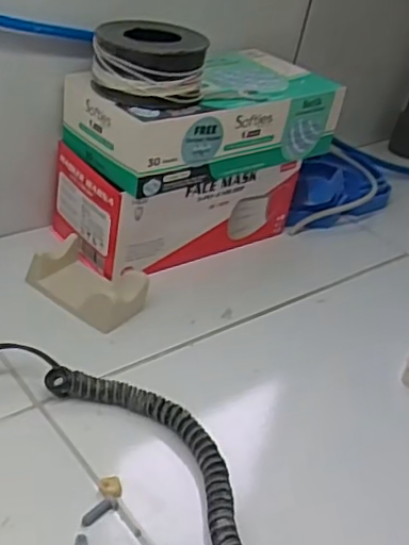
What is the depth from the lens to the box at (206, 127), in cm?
55.2
